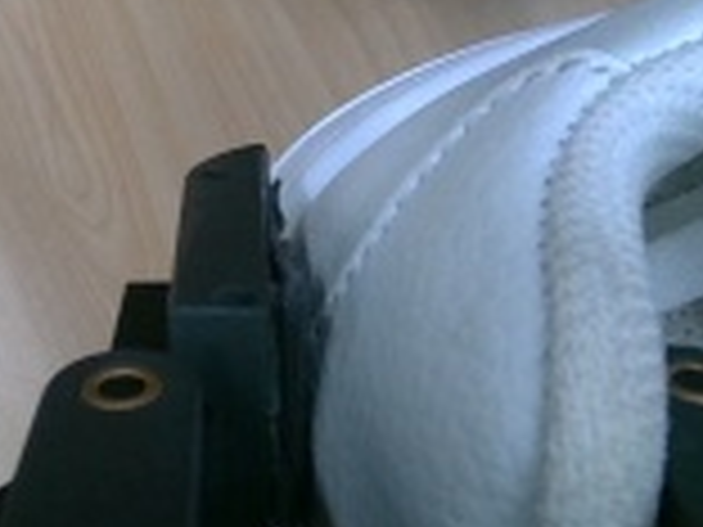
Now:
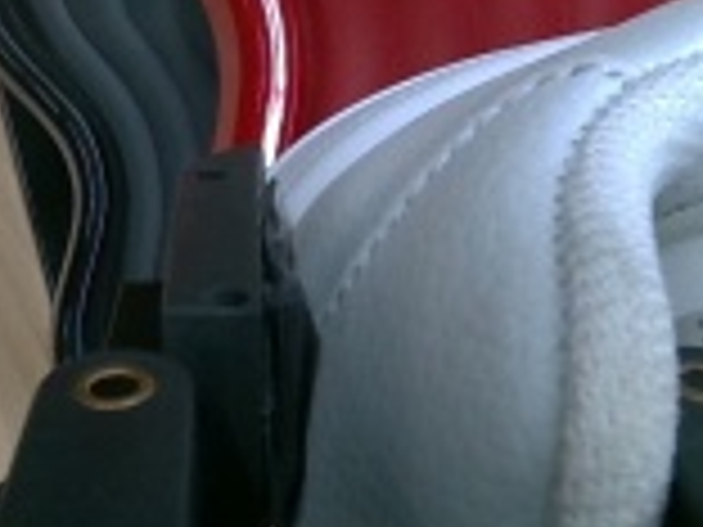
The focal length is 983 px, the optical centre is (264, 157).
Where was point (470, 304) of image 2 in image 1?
moved
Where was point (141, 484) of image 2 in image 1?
on the gripper
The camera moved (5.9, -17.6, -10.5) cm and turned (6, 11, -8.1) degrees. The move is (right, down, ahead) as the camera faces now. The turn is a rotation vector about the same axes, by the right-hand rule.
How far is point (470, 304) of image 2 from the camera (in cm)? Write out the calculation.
In image 1: it moved, so can't triangulate
Depth by eye ≈ 7.3 cm
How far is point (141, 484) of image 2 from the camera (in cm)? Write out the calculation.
In image 1: it moves with the camera, so can't triangulate
Depth by eye ≈ 6.4 cm
